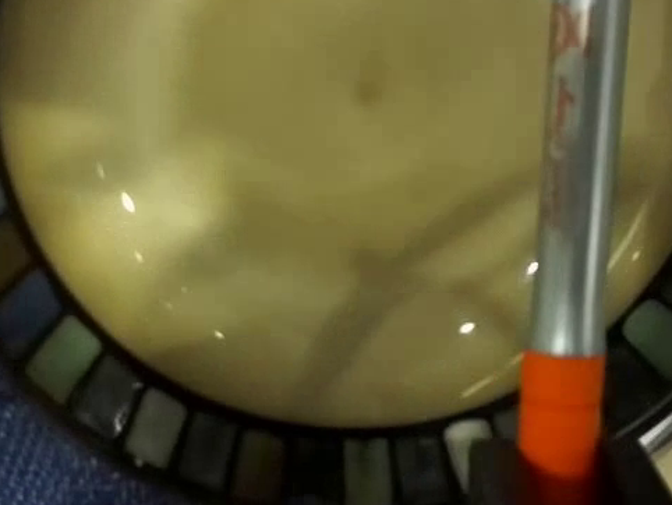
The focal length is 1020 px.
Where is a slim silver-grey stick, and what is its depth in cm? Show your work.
Location: (580, 141)
Edges: (536, 251), (609, 255)
Size in the image = sqrt((609 - 536)^2 + (255 - 251)^2) = 73 px
True size: about 1.1 cm
Depth = focal length * true size / size in the image = 1020 * 1.1 / 73 = 15.4 cm
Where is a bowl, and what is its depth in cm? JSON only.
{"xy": [250, 172], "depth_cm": 26.6}
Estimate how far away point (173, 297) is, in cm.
26.8
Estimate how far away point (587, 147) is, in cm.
14.8
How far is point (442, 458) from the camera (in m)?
0.290
